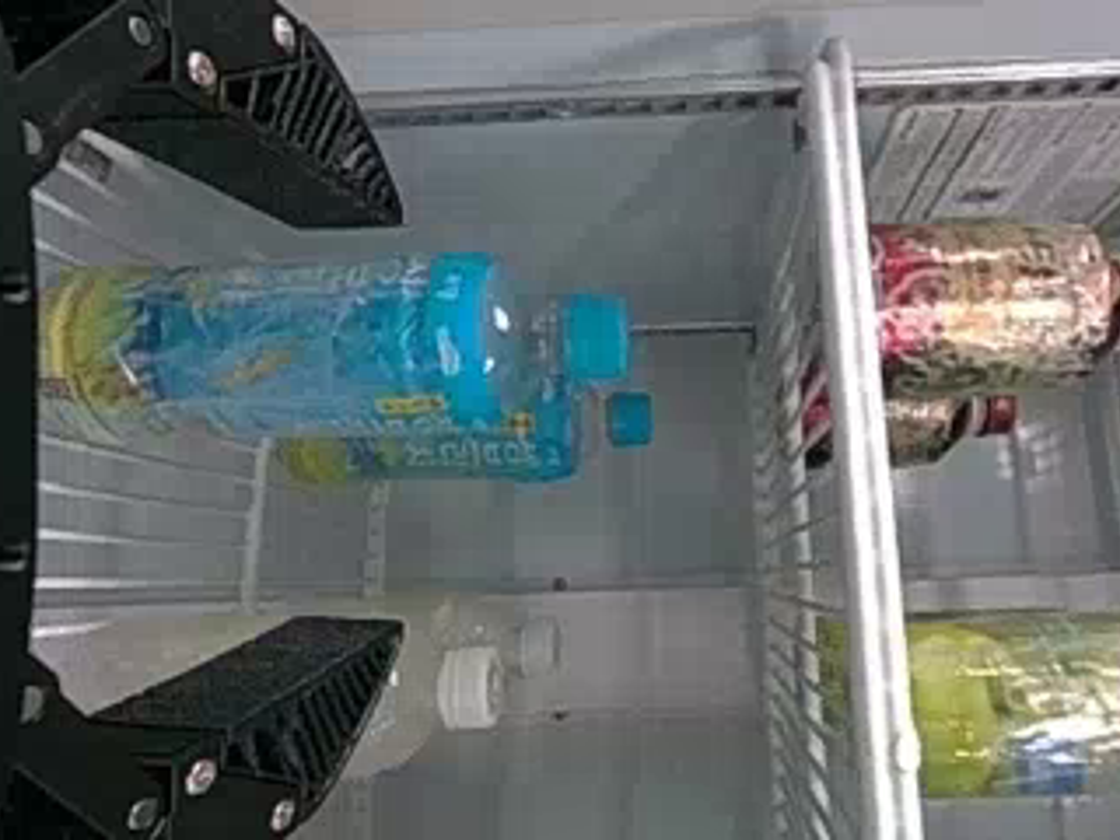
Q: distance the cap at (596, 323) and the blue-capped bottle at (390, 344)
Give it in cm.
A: They're about 7.0 cm apart.
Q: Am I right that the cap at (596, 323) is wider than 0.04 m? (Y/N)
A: N
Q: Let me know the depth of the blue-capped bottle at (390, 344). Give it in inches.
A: 10.0 in.
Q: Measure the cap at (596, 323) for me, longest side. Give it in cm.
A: I'd say 3.1 cm.
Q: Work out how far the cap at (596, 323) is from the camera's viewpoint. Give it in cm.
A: Its depth is about 26.8 cm.
